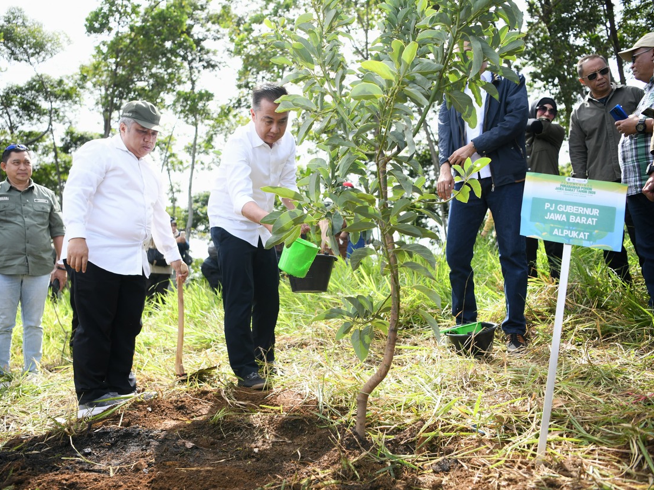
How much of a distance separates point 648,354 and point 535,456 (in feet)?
4.31

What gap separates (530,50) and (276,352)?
30.5 feet

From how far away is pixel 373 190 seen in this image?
2177mm

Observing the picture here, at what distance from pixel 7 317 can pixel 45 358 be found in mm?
1258

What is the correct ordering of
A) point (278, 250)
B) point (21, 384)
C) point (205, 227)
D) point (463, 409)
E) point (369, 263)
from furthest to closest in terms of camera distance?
point (205, 227)
point (278, 250)
point (369, 263)
point (21, 384)
point (463, 409)

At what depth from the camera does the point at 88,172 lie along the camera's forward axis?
297cm

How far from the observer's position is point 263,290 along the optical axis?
344 centimetres

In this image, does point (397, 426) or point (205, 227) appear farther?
point (205, 227)

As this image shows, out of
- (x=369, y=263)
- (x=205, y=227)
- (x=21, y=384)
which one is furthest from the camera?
(x=205, y=227)

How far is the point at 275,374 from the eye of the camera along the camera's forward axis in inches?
134

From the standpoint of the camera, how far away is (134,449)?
2440mm

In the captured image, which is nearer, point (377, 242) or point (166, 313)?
point (377, 242)

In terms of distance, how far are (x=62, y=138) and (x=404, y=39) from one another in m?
20.8

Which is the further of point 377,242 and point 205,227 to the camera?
point 205,227

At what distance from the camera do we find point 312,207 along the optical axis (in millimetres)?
2056

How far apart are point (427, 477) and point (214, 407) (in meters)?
1.34

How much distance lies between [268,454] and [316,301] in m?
2.82

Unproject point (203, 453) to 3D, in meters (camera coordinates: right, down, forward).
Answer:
(-0.53, 0.90, 2.39)

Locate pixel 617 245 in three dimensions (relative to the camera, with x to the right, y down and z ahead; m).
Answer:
(1.07, 0.00, 2.05)

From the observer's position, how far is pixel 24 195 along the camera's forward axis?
14.4 ft

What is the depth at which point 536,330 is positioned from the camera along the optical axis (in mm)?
3575

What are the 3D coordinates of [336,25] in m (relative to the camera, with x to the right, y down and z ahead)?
(0.04, -0.85, 2.13)

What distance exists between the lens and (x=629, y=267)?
4.25m
